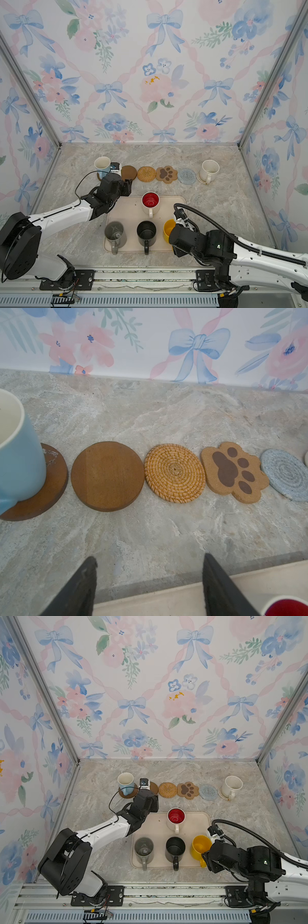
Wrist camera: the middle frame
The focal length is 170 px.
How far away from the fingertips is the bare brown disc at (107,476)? Roughly 176 millimeters.
